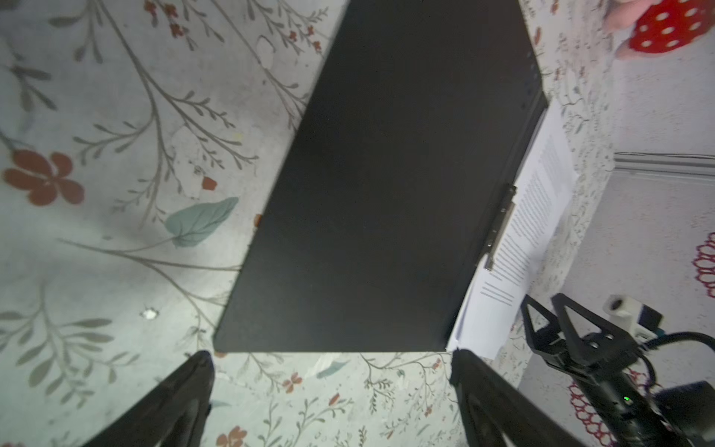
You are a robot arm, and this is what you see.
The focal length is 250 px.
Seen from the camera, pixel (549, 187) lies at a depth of 0.38 m.
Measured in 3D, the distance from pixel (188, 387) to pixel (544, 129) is 0.42 m.
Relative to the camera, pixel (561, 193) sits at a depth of 0.43 m.
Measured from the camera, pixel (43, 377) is 0.10 m away.
